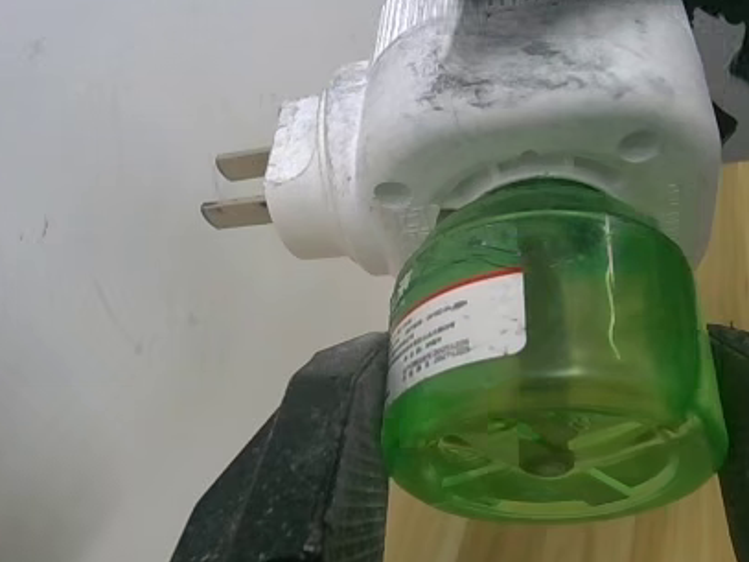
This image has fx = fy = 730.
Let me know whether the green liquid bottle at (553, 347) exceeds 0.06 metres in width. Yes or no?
no
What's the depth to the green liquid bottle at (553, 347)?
approximately 73 millimetres
